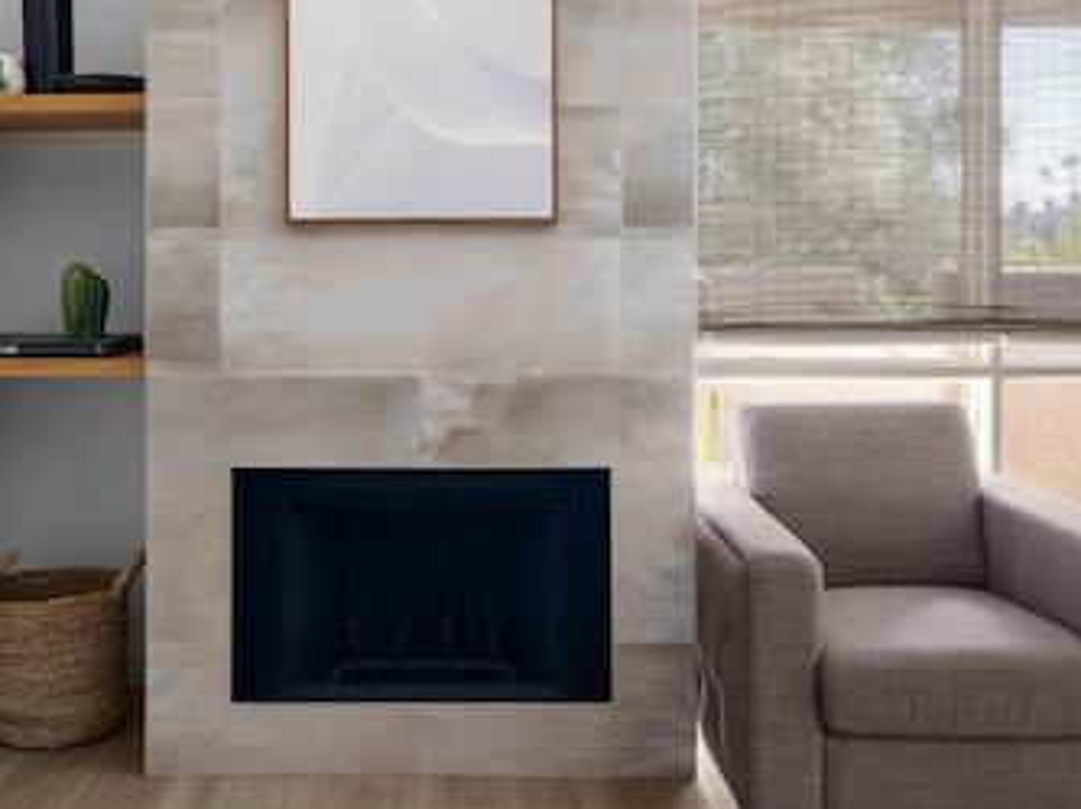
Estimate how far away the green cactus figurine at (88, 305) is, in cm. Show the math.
Edges: (84, 262), (84, 340)
True span ≈ 18.7 cm
Span in the image = 340 − 262 = 78 px
Focal length ≈ 1400 px
Distance from the camera = focal length × true span / span in the image = 1400 × 18.7 / 78 = 335.6 cm
